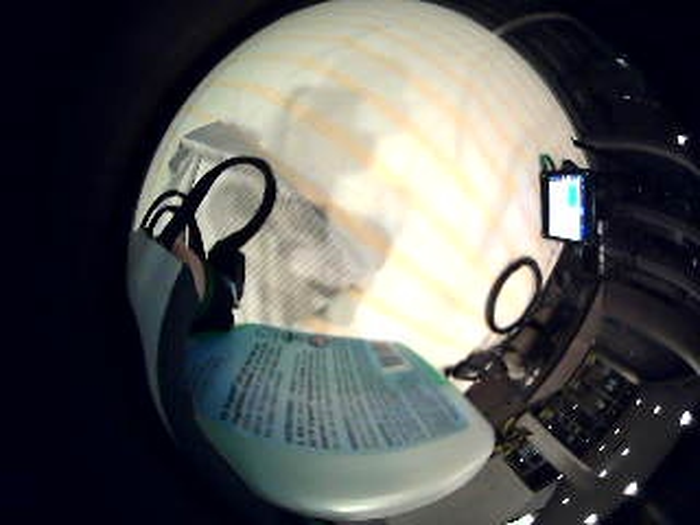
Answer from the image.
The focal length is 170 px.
Please report the distance between the lens and pixel (281,257). A rough figure will do.
Answer: ~15 cm
Is pixel (248,197) more than 24 cm from where the picture was taken?
Answer: no
Tell me the distance between the camera and pixel (438,239). A rough figure will do.
Answer: ~20 cm
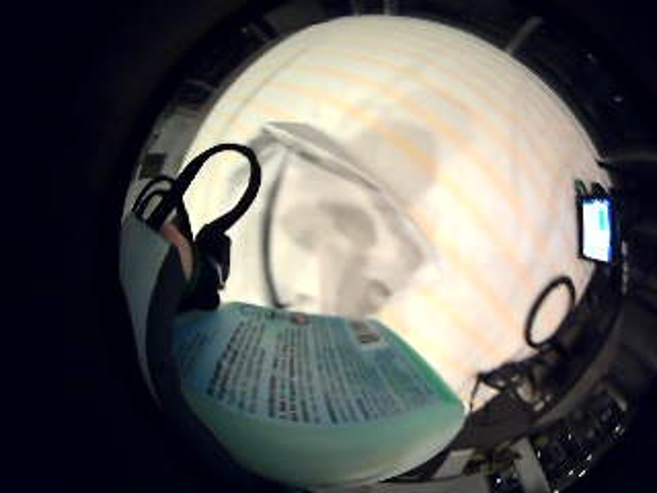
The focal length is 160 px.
Please report the distance between the lens and pixel (409,241). A rough figure will do.
Answer: ~18 cm
Is pixel (370,138) more than 10 cm from where the picture was taken?
Answer: yes
Tell me the distance between the camera and pixel (475,243). A rough figure will do.
Answer: ~18 cm
